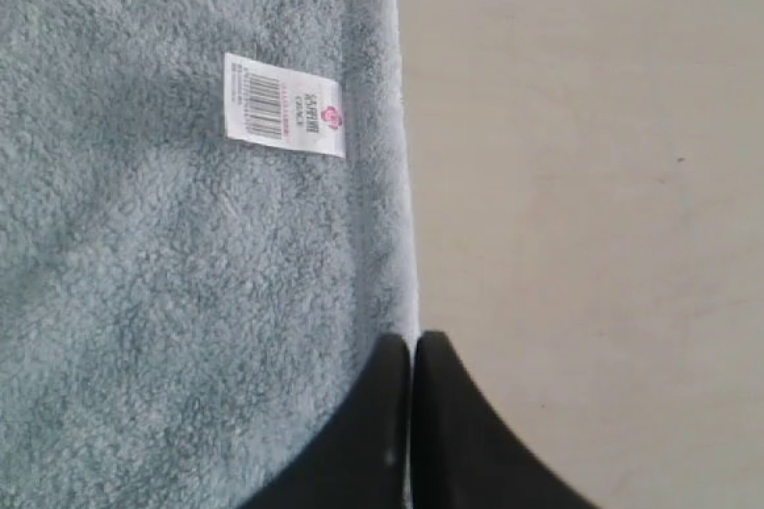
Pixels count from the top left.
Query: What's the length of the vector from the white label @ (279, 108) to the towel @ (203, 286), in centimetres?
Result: 6.6 cm
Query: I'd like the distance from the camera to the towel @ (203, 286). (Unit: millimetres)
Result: 217 mm
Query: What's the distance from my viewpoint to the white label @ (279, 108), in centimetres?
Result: 22.6 cm
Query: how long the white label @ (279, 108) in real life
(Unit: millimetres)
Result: 43 mm
